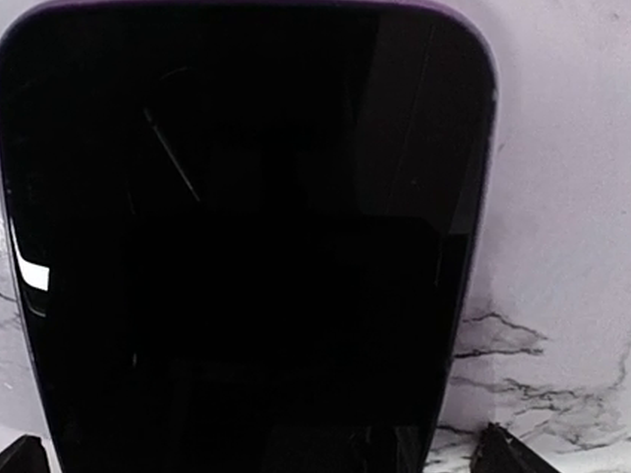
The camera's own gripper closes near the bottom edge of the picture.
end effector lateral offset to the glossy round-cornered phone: 0.004 m to the left
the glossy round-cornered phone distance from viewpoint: 0.077 m
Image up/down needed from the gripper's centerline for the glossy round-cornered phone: up
